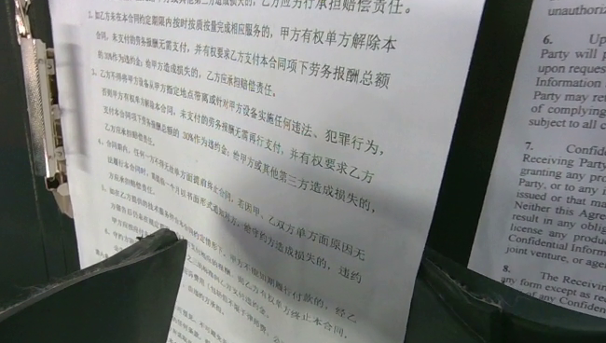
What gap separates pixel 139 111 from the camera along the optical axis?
19.4 centimetres

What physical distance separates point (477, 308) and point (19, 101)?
0.873ft

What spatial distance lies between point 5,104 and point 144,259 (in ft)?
0.67

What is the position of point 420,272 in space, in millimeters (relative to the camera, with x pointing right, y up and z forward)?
(31, -27, 108)

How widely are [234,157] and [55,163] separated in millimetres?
124

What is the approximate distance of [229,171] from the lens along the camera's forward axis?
17.4 centimetres

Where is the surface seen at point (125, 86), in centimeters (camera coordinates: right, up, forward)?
(-8.6, 4.1, 19.5)

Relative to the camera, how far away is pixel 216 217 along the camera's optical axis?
0.19 meters

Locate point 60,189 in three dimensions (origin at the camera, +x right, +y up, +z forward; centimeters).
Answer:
(-14.5, -1.1, 23.4)

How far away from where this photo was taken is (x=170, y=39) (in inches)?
6.90

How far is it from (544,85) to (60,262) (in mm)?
286

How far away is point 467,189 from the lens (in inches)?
5.96

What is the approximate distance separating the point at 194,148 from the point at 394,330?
0.11 meters

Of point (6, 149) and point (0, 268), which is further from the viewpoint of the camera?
point (0, 268)

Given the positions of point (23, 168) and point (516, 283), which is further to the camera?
point (23, 168)

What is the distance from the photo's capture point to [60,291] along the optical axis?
0.08 metres

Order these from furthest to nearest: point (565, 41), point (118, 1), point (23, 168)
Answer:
point (23, 168) > point (118, 1) > point (565, 41)

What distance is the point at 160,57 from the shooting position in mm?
180

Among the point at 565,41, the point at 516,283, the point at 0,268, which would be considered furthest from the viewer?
the point at 0,268

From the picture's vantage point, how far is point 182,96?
0.583 ft

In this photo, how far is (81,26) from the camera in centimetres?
19.9

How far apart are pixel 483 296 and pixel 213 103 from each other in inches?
4.97

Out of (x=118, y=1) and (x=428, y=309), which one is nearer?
(x=428, y=309)
